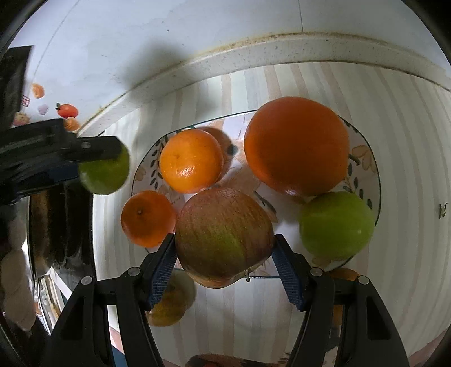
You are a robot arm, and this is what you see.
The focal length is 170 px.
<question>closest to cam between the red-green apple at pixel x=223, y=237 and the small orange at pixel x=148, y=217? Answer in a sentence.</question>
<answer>The nearer to the camera, of the red-green apple at pixel x=223, y=237 and the small orange at pixel x=148, y=217, is the red-green apple.</answer>
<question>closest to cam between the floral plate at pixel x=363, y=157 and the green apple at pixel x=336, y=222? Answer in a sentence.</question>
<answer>The nearer to the camera, of the floral plate at pixel x=363, y=157 and the green apple at pixel x=336, y=222, is the green apple.</answer>
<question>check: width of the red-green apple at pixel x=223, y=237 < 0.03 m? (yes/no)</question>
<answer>no</answer>
